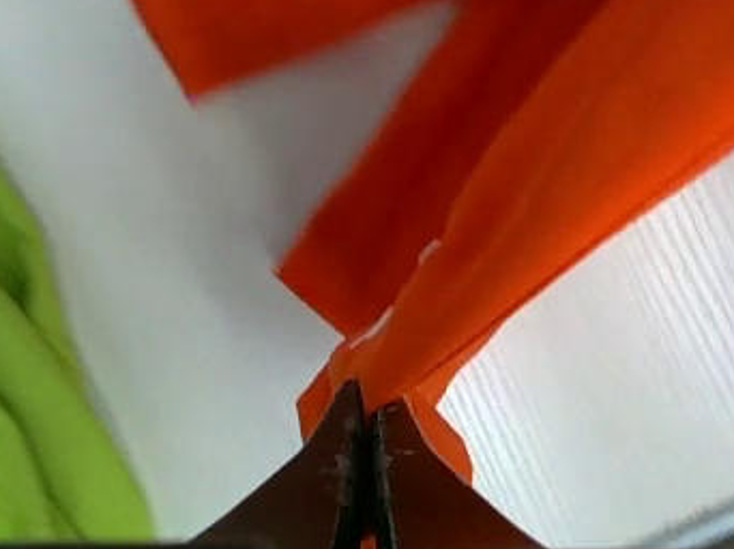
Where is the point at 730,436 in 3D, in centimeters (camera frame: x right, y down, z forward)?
(16.2, 7.2, 36.1)

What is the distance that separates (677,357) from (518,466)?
84 millimetres

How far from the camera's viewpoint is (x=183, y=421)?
0.357m

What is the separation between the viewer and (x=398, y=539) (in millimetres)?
76

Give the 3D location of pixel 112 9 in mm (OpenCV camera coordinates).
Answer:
(-105, -110, 341)

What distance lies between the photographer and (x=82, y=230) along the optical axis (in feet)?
1.149

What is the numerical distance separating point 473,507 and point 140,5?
30.0 cm

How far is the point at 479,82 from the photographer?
33.0 centimetres

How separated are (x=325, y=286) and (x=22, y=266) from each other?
0.124 metres

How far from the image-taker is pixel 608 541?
1.199ft

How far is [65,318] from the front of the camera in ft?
1.132

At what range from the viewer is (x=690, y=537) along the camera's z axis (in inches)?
14.25

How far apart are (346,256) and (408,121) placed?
2.39 inches

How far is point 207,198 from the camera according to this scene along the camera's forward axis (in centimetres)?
34.8
